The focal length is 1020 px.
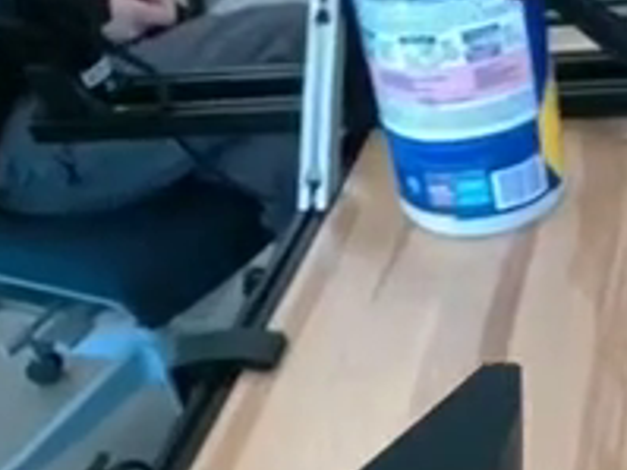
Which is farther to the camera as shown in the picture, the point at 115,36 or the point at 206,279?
the point at 206,279

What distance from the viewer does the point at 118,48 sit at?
83.9cm

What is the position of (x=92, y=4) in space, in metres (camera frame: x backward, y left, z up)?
(-0.816, 0.159, 0.172)

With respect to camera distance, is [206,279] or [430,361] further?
[206,279]

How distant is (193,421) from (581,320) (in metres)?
0.205

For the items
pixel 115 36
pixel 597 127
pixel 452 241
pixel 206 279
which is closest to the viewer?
pixel 452 241

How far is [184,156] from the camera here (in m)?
1.364

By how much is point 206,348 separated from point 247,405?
0.048 m

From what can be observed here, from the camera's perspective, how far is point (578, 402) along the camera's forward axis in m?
0.479

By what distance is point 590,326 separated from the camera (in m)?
0.520

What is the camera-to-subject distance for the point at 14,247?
1.426m

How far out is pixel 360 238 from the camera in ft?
2.125

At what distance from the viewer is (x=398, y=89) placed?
58.0 centimetres

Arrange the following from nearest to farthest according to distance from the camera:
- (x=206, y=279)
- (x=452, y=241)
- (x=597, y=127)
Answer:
1. (x=452, y=241)
2. (x=597, y=127)
3. (x=206, y=279)

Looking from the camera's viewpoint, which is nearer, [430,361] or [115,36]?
[430,361]

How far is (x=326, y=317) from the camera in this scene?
587mm

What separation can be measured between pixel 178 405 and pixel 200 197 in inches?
33.46

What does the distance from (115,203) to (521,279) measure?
90.4cm

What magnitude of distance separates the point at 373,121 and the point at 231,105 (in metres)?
0.122

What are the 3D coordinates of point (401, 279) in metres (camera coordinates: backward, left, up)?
(-0.598, -0.052, -0.026)

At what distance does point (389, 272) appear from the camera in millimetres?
607

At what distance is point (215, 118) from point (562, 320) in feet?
1.232

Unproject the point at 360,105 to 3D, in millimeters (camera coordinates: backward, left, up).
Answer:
(-741, -36, 92)
